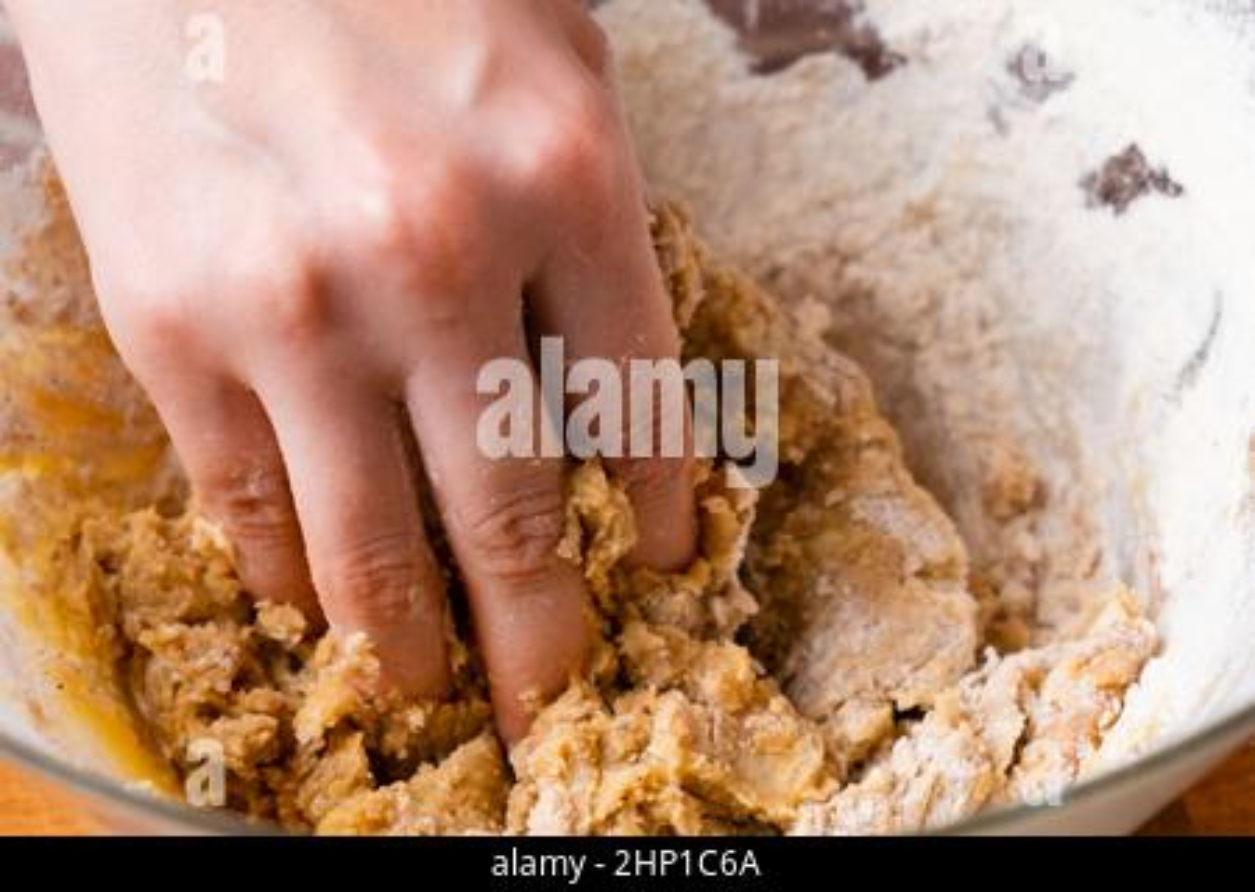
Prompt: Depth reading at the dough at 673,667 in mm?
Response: 408 mm

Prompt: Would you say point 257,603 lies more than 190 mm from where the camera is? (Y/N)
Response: Y

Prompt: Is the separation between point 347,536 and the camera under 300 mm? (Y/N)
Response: N

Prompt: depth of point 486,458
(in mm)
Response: 371 mm

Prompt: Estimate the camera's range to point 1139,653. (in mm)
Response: 413 mm

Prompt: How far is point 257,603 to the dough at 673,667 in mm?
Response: 67 mm

